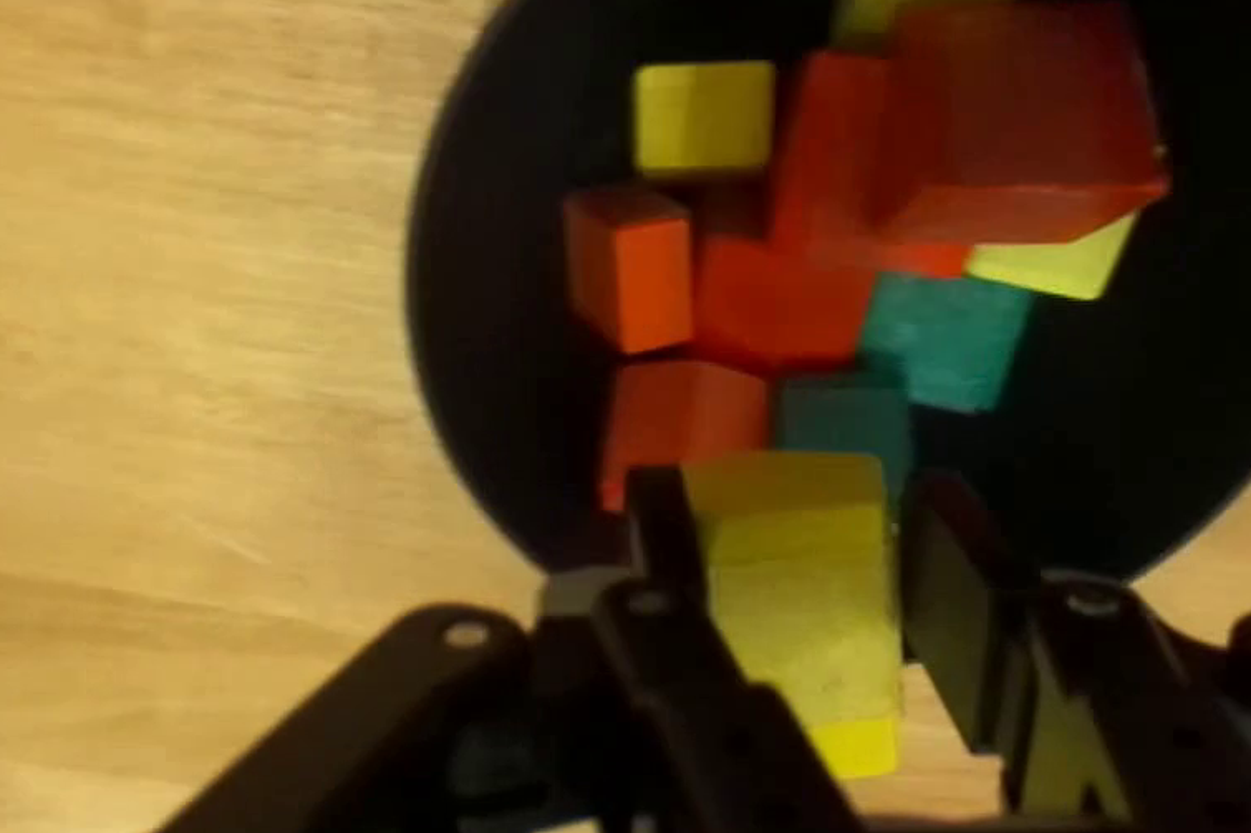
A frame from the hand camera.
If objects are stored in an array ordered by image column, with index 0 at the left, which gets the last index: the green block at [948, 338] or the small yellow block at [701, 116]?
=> the green block
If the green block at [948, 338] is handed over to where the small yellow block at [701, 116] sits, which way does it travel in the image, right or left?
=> left
